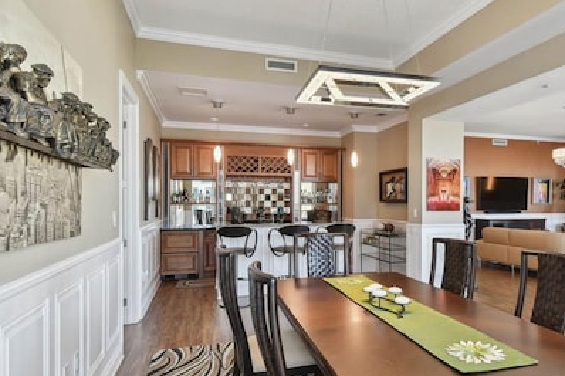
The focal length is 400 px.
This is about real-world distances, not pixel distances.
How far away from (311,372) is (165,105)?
17.3 feet

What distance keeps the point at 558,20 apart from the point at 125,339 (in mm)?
4862

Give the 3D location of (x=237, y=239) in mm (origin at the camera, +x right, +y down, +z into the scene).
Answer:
(-600, 746, 5910)

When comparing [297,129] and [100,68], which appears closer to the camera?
[100,68]

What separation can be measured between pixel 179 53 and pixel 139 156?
49.1 inches

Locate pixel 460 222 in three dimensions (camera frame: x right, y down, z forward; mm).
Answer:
(2590, 496, 5414)

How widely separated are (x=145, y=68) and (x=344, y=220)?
4835mm

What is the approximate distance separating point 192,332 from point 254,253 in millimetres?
1917

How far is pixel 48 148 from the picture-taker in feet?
6.08

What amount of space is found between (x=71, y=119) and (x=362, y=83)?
67.4 inches

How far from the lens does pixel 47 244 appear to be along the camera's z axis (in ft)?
6.78

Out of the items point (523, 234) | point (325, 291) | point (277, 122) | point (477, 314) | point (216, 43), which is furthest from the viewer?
point (277, 122)

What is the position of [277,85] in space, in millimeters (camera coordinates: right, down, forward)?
(-25, -1242, 4959)

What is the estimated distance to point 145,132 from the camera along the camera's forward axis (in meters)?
5.45

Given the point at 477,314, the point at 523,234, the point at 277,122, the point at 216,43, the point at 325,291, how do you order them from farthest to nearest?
the point at 277,122 > the point at 523,234 > the point at 216,43 > the point at 325,291 > the point at 477,314

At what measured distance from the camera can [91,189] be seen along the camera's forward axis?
2805 mm

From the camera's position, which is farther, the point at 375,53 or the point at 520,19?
the point at 375,53

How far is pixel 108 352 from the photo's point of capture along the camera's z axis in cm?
324

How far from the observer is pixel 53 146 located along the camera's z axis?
1809 mm

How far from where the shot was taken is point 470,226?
27.9 feet

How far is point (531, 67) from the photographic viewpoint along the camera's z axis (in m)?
3.65

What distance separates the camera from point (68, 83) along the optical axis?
89.0 inches

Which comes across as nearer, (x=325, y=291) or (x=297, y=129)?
(x=325, y=291)
